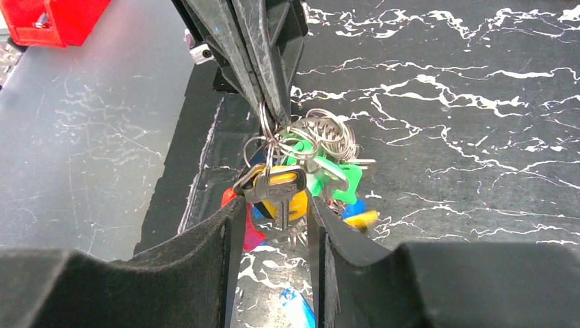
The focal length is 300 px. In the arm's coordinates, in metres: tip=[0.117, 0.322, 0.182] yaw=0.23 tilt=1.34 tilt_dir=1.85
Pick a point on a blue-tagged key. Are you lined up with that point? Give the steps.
Blue-tagged key: at (297, 309)
Going straight down, the gripper lands at: (274, 202)
Offset right in the picture ≈ -0.018 m, after correcting for the viewing angle (in raw pixels, the point is right of the landing spot)
Offset up in the picture ≈ -0.047 m
Picture right, in the arm's axes = (cos(yaw), sin(yaw)) = (cos(0.23), sin(0.23)) = (0.974, 0.228)
Picture up, in the arm's axes = (-sin(yaw), cos(yaw)) = (-0.228, 0.974)
Move = offset right × picture right + offset up × picture up = -0.018 × (0.974, 0.228) + (-0.047) × (-0.228, 0.974) = (-0.007, -0.050) m
Target = tip + move = (0.117, 0.322) + (-0.007, -0.050) = (0.110, 0.272) m
Distance to move = √((-0.007)² + (-0.050)²) = 0.050 m
Lined up (within 0.02 m)? 0.050 ≥ 0.02, so no
